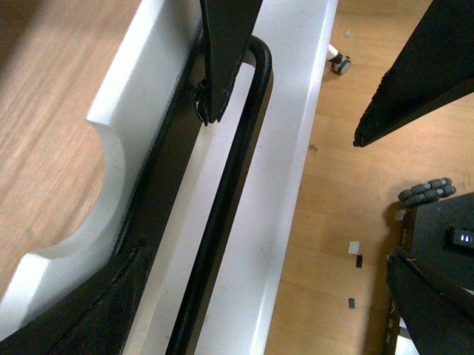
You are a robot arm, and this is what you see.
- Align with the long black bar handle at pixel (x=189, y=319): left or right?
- Left, as far as I can tell.
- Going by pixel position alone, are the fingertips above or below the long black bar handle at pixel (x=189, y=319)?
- The fingertips appear above the long black bar handle at pixel (x=189, y=319) in the image.
